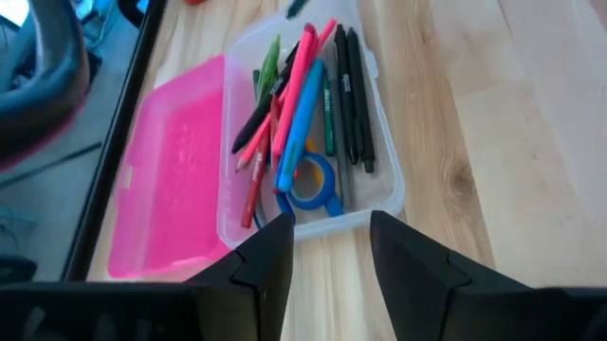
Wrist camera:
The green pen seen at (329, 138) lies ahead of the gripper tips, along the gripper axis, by 5 inches.
